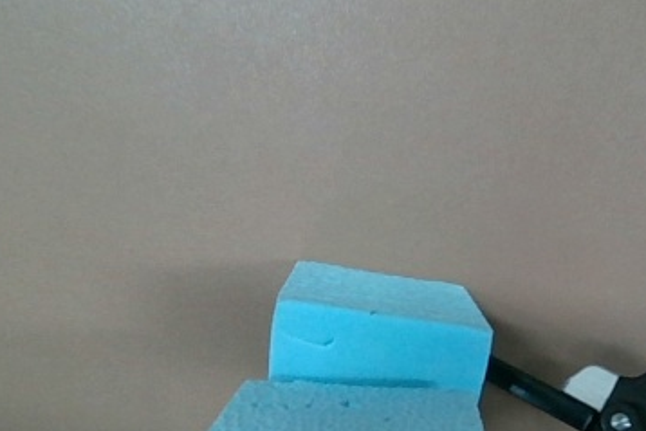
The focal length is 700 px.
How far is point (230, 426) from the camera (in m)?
0.141
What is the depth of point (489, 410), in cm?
25.5
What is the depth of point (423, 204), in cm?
24.2
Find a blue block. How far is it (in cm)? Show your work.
Pixel: (345, 325)
Opposite edges: (274, 319), (492, 338)
Apparent span = √((492 - 274)² + (338 - 319)²) = 219 px
Real span ≈ 5.8 cm
Distance from the camera = focal length · real span / apparent span = 700 · 5.8 / 219 = 18.5 cm
